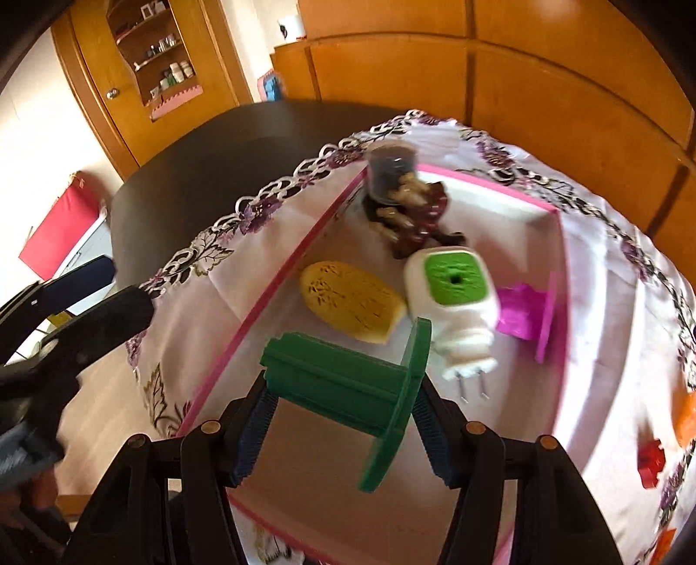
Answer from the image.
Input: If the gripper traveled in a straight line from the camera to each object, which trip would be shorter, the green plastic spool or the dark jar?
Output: the green plastic spool
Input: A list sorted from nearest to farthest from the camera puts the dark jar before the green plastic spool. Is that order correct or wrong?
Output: wrong
